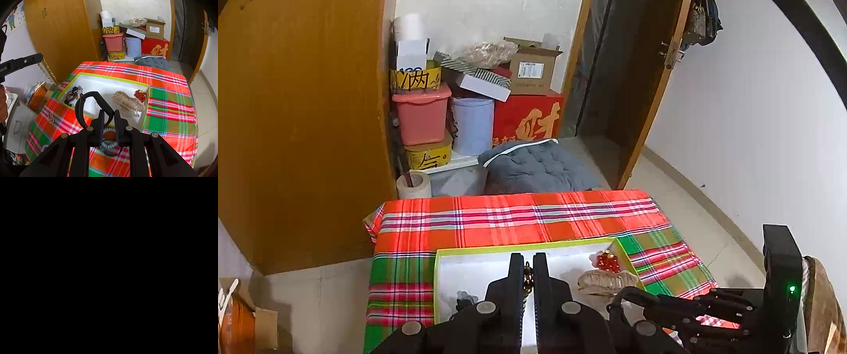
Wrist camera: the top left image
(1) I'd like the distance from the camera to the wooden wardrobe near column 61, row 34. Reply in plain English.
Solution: The distance between the lens and the wooden wardrobe near column 61, row 34 is 54.7 centimetres.
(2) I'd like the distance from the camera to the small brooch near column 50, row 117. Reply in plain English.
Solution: The distance between the lens and the small brooch near column 50, row 117 is 24.6 centimetres.
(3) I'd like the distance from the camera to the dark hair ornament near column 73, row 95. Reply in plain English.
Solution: The distance between the lens and the dark hair ornament near column 73, row 95 is 28.6 centimetres.
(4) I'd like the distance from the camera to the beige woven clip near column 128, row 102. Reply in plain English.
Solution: The distance between the lens and the beige woven clip near column 128, row 102 is 19.6 centimetres.
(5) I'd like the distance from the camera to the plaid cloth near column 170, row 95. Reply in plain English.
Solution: The distance between the lens and the plaid cloth near column 170, row 95 is 23.6 centimetres.
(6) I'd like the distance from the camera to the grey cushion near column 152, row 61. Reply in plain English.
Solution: The distance between the lens and the grey cushion near column 152, row 61 is 73.3 centimetres.
